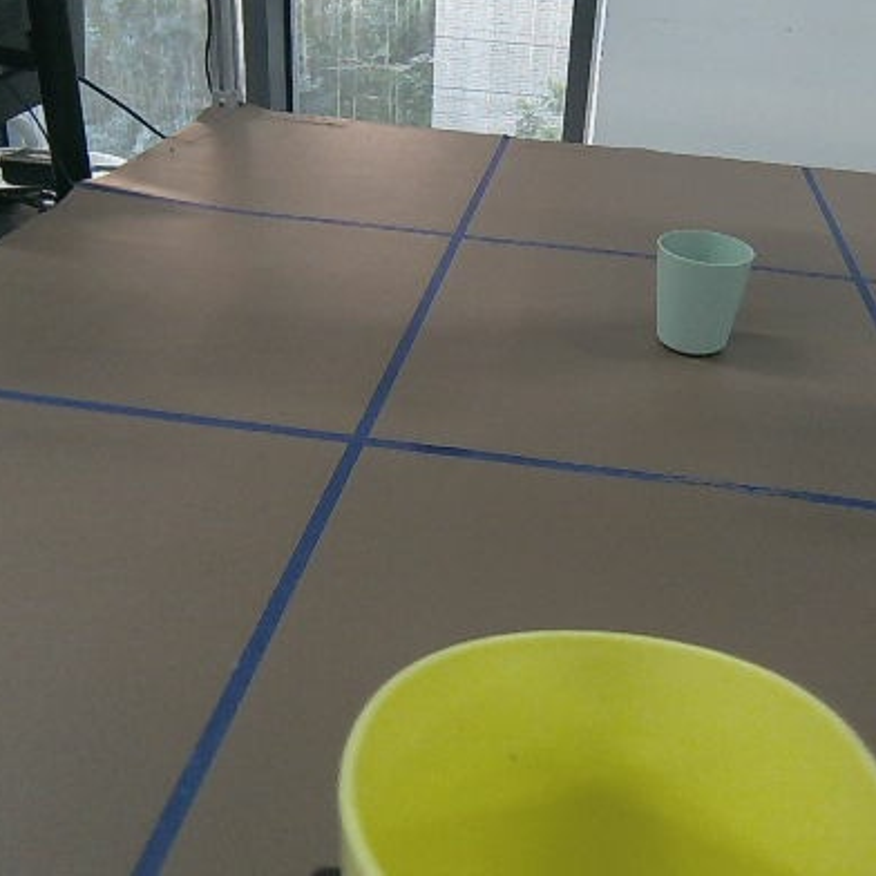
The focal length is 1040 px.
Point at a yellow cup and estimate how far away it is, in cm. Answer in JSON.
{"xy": [553, 751], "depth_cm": 17.9}
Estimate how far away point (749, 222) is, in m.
1.15
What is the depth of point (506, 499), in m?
0.64
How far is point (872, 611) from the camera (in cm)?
57.1
